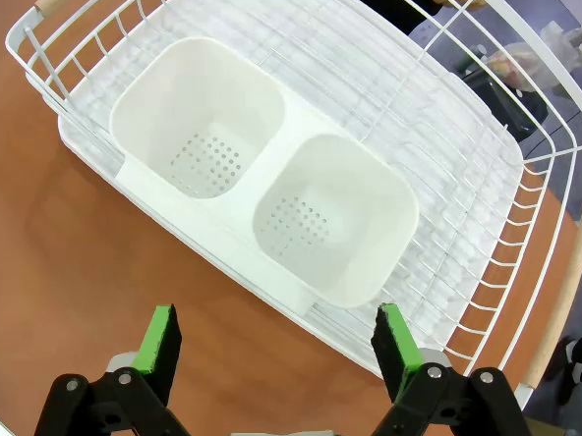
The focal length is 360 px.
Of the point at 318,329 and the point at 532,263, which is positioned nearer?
the point at 318,329

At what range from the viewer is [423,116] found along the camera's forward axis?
0.351 m

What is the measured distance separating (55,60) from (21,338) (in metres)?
0.281

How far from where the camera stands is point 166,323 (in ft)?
0.447

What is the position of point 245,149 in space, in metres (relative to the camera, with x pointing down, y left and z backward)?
(-0.060, 0.040, -0.310)

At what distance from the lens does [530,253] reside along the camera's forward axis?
14.02 inches

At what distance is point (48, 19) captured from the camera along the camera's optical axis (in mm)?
293

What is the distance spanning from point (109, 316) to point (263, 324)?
5.32 inches

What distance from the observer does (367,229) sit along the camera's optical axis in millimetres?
313

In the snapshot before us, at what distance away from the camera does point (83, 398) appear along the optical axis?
89 millimetres

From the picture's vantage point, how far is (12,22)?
11.10 inches

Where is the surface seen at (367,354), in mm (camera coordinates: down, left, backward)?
(124, -70, -306)

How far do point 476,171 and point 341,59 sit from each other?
187 mm

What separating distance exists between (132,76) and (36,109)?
0.107 m

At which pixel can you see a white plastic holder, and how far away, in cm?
(266, 192), 29.1 cm

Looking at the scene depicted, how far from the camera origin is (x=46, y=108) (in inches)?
11.14

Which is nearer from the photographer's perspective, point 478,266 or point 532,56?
point 478,266
